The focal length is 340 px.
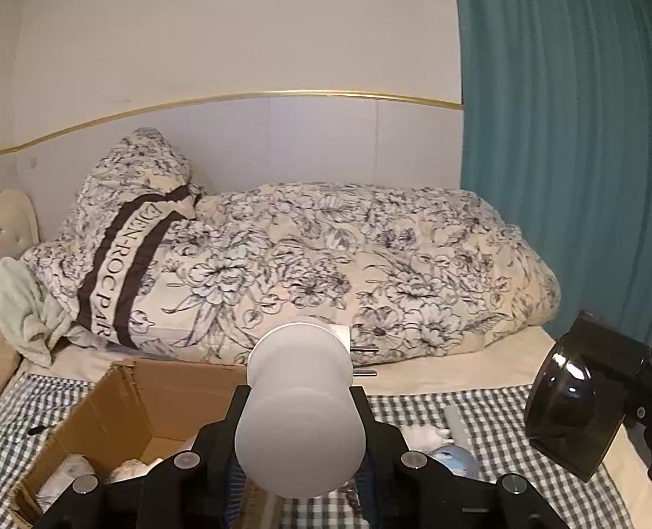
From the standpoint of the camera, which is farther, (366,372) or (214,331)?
(366,372)

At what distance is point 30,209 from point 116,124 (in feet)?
2.217

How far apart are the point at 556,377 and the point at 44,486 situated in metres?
0.410

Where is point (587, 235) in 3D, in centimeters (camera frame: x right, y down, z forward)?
(131.3, -19.7, 135.5)

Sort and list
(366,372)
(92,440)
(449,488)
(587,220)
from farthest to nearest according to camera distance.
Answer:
(587,220) > (366,372) > (92,440) > (449,488)

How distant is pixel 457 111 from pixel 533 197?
513 mm

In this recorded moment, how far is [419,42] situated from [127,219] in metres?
1.171

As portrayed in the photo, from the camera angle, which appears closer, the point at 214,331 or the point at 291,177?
the point at 214,331

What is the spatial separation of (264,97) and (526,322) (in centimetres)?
111.6

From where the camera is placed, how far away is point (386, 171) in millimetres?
1255

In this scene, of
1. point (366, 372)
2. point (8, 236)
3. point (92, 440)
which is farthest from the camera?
point (8, 236)

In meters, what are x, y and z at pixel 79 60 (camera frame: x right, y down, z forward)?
(-1.068, -0.992, 1.060)

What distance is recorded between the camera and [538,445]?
132mm

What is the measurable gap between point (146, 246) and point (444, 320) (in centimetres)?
58.7

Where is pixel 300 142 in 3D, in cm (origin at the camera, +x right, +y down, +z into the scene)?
(-8.9, -45.7, 122.2)

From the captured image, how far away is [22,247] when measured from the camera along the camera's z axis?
117.0cm

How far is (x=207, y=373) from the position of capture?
381mm

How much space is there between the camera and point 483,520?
0.185 feet

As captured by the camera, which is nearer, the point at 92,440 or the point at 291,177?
the point at 92,440

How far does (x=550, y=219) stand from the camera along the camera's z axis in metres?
1.334

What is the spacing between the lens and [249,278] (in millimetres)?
611

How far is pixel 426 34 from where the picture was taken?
106.5cm

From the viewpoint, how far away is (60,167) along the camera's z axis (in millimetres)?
1217
